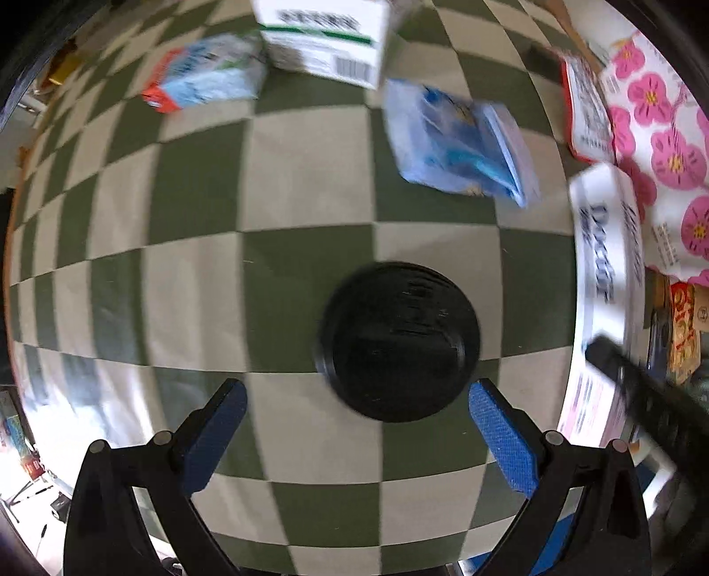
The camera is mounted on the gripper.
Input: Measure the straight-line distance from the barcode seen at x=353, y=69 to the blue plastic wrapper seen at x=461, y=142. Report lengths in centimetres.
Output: Around 8.2 centimetres
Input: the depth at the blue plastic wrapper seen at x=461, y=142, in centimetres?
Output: Around 12.3 centimetres
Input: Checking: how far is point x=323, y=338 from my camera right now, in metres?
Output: Around 0.130 metres
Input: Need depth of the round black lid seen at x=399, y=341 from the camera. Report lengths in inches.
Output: Around 5.1 inches
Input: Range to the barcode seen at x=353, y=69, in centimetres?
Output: Around 12.3 centimetres
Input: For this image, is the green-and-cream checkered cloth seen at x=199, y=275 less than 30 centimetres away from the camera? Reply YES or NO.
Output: YES
